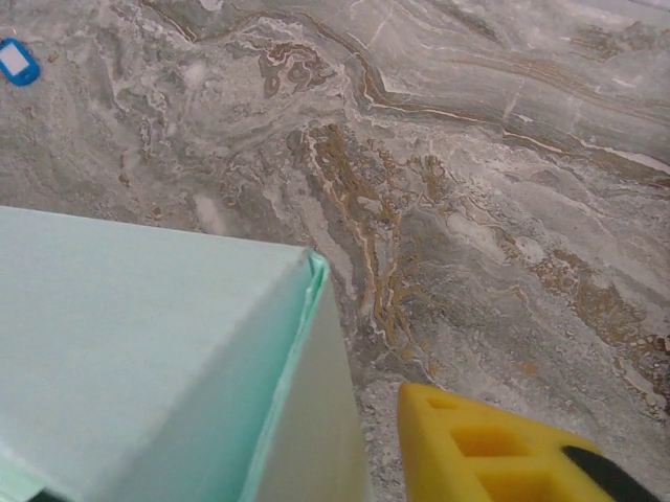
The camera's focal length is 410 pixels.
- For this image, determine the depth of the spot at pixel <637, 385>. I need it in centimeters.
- Around 20.3 cm.
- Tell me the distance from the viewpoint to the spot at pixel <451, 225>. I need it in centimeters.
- Around 23.7 cm.
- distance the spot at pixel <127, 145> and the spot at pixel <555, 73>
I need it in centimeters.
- approx 28.7 cm
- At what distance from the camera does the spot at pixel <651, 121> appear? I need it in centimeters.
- Estimated at 25.1 cm.
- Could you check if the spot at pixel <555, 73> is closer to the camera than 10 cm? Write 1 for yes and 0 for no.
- 0
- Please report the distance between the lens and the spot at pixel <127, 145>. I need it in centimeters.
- It's roughly 26.8 cm from the lens.
